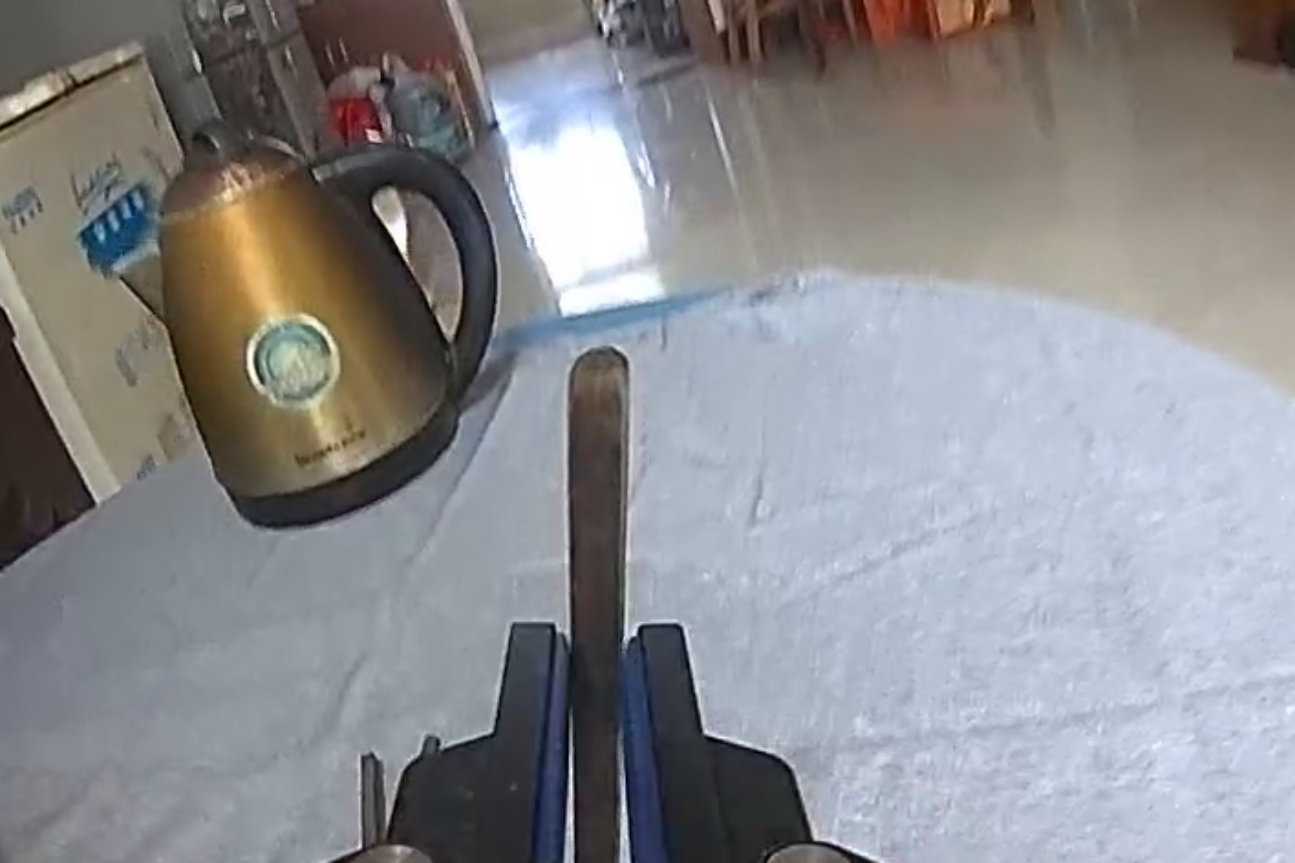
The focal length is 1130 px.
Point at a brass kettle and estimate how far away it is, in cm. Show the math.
Position in the image: (322, 379)
Edges: (179, 366), (487, 218)
Size in the image = sqrt((487 - 179)^2 + (366 - 218)^2) = 342 px
Actual size: about 21.0 cm
Distance = focal length * actual size / size in the image = 1130 * 21.0 / 342 = 69.4 cm
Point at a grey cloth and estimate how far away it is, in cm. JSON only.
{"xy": [1085, 635], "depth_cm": 37.8}
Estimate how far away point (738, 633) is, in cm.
44.8
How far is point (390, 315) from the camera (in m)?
0.663
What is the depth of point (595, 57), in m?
4.837
